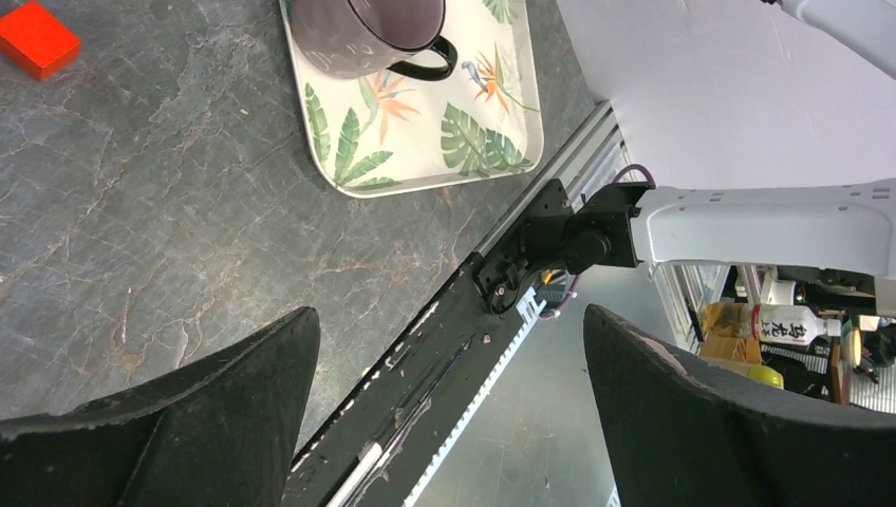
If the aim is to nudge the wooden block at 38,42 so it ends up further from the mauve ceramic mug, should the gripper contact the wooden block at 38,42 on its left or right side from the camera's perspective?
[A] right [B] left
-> [A] right
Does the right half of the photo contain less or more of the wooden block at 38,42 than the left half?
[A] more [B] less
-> [B] less
